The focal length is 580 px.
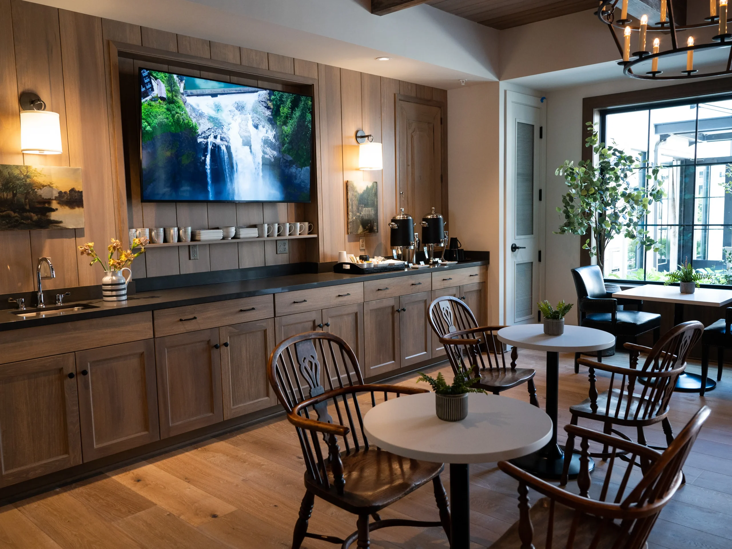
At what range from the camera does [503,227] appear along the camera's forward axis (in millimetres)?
5703

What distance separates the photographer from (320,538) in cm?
230

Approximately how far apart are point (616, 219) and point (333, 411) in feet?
10.9

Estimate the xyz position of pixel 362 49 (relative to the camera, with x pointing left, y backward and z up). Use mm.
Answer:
(25, -4312, 1680)

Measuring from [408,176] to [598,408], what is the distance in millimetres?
3318

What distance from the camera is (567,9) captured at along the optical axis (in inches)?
195

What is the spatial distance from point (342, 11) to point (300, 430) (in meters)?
3.15

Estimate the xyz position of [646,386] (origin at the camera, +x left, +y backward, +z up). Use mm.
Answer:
(-1247, -2566, -496)

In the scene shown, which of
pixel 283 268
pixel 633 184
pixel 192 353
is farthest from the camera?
pixel 633 184

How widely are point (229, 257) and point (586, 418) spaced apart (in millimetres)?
2654

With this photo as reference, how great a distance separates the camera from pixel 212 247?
4164mm

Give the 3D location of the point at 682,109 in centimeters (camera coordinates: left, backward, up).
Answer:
(-303, -552, 158)

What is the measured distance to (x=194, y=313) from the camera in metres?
3.47

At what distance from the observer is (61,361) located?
294cm

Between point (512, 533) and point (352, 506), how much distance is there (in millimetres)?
503

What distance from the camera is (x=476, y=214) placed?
5.81 metres

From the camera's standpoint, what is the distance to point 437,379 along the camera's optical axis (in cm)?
190

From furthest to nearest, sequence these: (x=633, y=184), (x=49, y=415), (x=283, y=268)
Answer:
(x=633, y=184) → (x=283, y=268) → (x=49, y=415)

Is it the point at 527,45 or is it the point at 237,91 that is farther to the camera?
the point at 527,45

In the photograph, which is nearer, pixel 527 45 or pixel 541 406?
pixel 541 406

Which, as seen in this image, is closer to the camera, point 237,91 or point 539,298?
point 237,91

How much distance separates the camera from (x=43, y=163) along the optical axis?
10.7 ft

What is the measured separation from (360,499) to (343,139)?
11.8 feet
